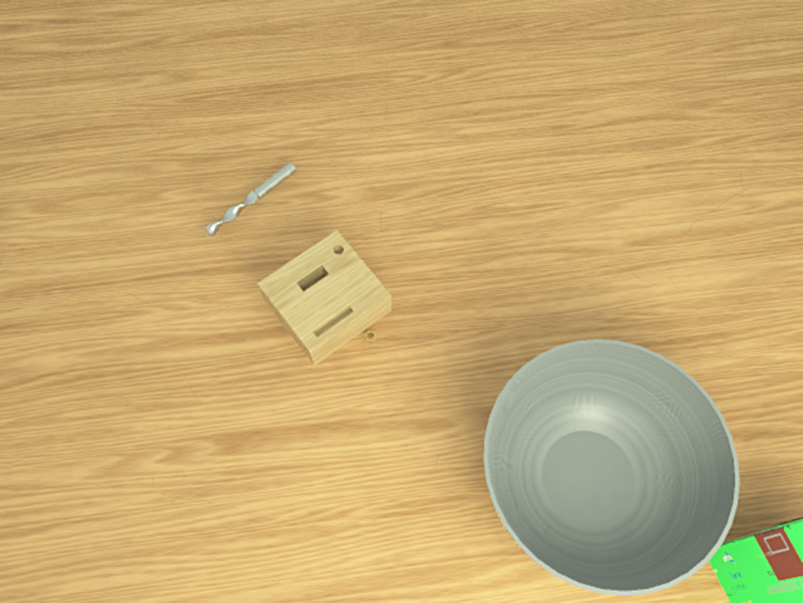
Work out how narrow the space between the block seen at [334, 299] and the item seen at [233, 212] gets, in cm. 8.0
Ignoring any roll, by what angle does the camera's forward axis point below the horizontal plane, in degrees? 68
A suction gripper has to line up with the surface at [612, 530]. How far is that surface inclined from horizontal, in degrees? 17
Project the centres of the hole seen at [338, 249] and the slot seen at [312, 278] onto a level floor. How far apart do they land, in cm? 3.4
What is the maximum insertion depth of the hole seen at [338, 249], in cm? 0.8
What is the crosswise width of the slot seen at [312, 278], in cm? 1.1
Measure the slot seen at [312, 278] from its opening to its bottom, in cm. 1.8
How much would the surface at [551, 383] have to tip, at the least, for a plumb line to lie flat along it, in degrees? 32
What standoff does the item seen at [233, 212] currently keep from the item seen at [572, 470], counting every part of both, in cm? 29.8
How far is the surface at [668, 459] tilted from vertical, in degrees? 46
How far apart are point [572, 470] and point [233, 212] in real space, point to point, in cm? 38.0
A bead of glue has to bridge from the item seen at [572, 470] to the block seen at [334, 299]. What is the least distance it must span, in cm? 13.0
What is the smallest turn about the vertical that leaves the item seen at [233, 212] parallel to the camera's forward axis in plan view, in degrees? 45
